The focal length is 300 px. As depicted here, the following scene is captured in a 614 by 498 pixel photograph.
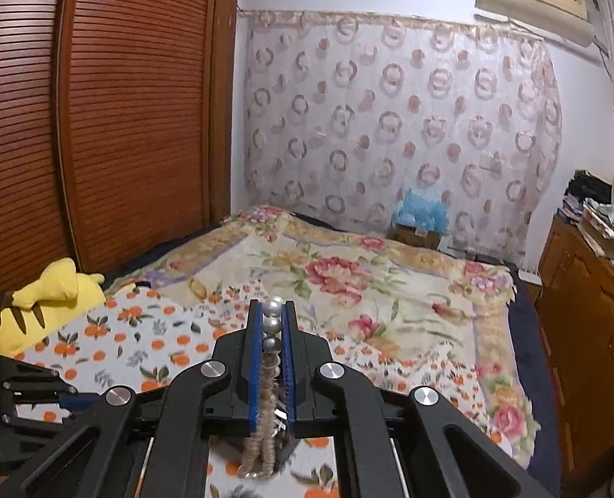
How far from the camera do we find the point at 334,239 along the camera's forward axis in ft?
4.764

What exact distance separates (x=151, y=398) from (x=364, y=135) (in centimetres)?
208.9

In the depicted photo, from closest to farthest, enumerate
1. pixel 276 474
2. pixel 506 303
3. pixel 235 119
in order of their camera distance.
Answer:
1. pixel 276 474
2. pixel 506 303
3. pixel 235 119

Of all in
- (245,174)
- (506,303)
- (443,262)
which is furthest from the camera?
(245,174)

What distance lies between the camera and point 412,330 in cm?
90.9

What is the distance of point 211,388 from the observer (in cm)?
7.1

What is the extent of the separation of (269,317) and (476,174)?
2.058 metres

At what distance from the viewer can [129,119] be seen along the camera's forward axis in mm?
866

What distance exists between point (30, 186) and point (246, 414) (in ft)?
3.246

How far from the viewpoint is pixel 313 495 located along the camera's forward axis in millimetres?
238

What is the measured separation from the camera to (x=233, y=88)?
2.084 meters

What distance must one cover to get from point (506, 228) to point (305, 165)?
151.7cm

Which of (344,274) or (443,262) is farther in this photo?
(443,262)

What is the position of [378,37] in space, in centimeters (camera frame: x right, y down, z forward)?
(52.1, -138.4, 162.1)

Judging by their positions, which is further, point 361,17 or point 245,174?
point 245,174

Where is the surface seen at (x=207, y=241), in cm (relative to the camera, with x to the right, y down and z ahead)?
(-40.7, -2.8, 120.3)

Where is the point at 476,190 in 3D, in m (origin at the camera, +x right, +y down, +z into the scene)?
(1.139, -0.373, 1.774)

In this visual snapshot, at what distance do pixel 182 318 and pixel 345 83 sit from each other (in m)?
1.912

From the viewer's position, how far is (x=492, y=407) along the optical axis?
616 mm

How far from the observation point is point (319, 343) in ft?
0.317

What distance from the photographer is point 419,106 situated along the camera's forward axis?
68.22 inches

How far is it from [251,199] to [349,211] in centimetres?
82.5

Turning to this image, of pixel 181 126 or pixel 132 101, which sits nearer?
pixel 132 101
